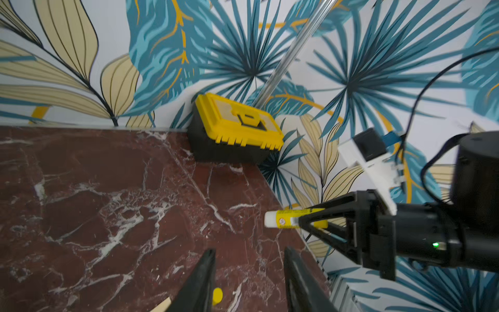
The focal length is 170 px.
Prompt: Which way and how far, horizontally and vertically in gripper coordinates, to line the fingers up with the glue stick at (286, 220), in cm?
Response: 5.6 centimetres right; 11.4 centimetres down

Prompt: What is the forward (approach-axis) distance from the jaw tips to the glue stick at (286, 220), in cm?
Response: 13.3 centimetres

